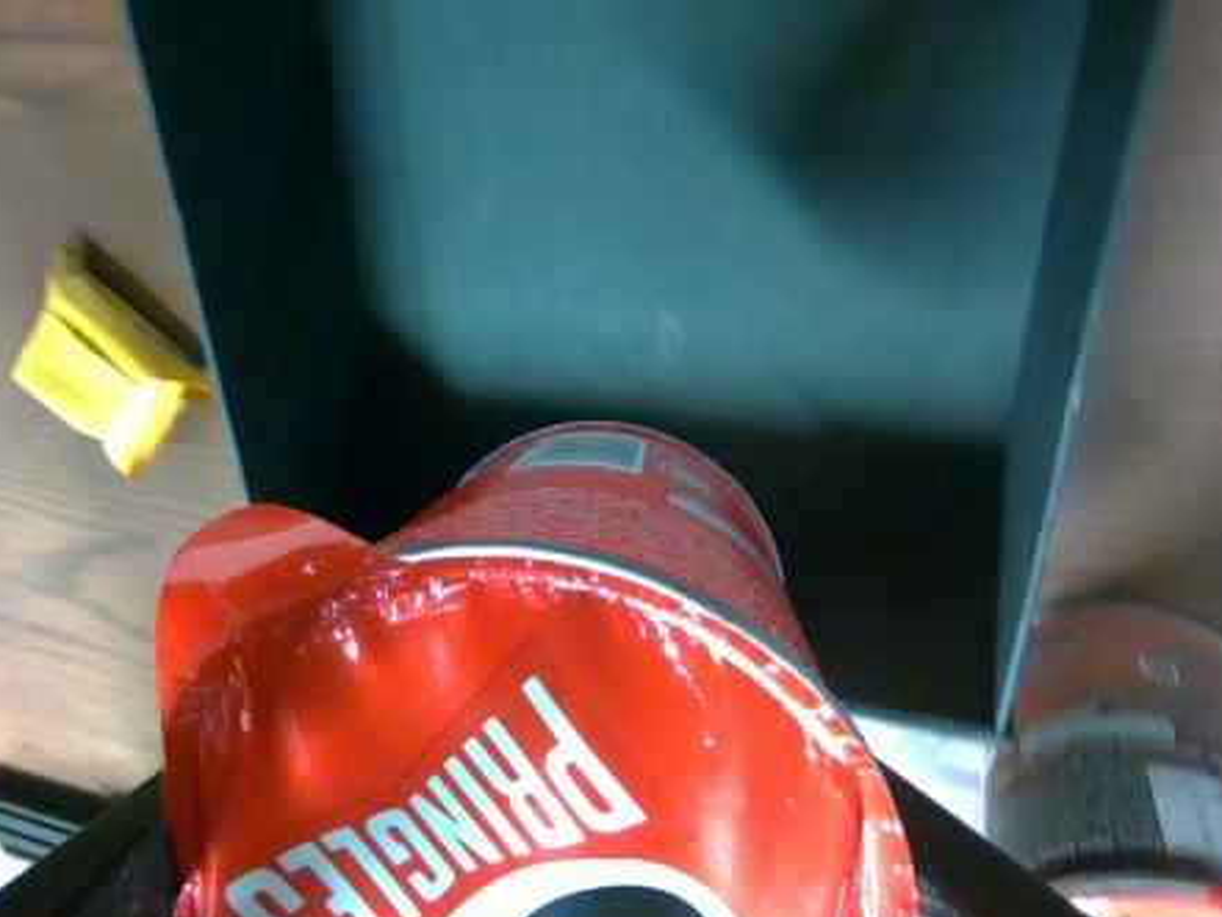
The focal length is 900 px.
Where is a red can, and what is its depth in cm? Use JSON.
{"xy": [525, 788], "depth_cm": 7.4}
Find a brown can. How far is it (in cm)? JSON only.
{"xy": [1140, 802], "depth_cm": 19.2}
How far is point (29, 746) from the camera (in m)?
0.556
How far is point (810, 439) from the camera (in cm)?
25.9
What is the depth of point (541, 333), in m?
0.277
